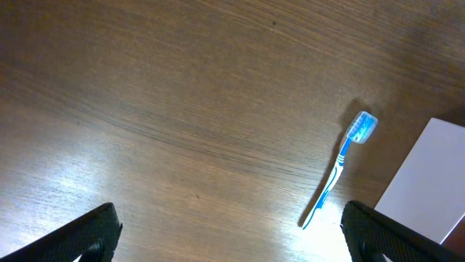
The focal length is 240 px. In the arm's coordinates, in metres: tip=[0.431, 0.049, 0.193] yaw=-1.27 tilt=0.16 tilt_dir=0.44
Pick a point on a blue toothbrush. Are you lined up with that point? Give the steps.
Blue toothbrush: pixel (362, 126)
Spot straight below the gripper: (236, 110)
Error right in the picture ≈ 0.149 m
Error up in the picture ≈ -0.015 m
Picture right, in the arm's axes = (cos(yaw), sin(yaw)) = (cos(-1.27), sin(-1.27)) = (0.296, -0.955)
Picture up, in the arm's axes = (-sin(yaw), cos(yaw)) = (0.955, 0.296)
Move = error right × picture right + error up × picture up = 0.149 × (0.296, -0.955) + (-0.015) × (0.955, 0.296) = (0.030, -0.147) m
Target = tip + move = (0.431, 0.049) + (0.030, -0.147) = (0.461, -0.098) m
Distance to move = √(0.030² + (-0.147)²) = 0.150 m
Lined up (within 0.02 m)? 0.150 ≥ 0.02, so no
